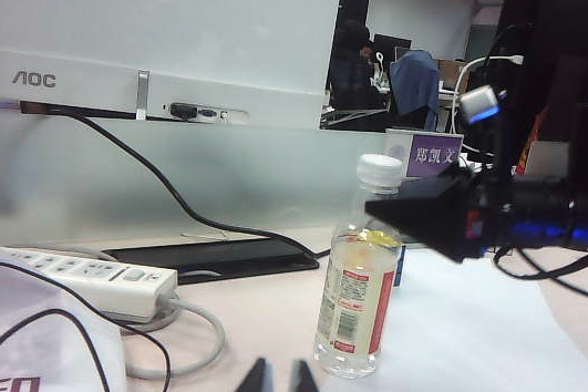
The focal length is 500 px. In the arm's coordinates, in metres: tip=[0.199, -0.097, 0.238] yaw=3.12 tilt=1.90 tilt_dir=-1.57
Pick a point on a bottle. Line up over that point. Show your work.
Bottle: pixel (357, 287)
Going straight down, the gripper lands: below the image
Gap right in the image ≈ 0.040 m
Gap up in the image ≈ 0.321 m
Image right, in the arm's axes = (cos(yaw), sin(yaw)) = (cos(3.12), sin(3.12)) = (-1.000, 0.022)
Image up, in the arm's axes = (-sin(yaw), cos(yaw)) = (-0.022, -1.000)
Move = gap right · image right + gap up · image up = 0.040 · (-1.000, 0.022) + 0.321 · (-0.022, -1.000) = (-0.047, -0.320) m
New position = tip + move = (0.199, -0.097) + (-0.047, -0.320) = (0.152, -0.417) m
Distance to move = √((-0.047)² + (-0.320)²) = 0.323 m
Lined up before moving (within 0.02 m)? 0.323 ≥ 0.02, so no
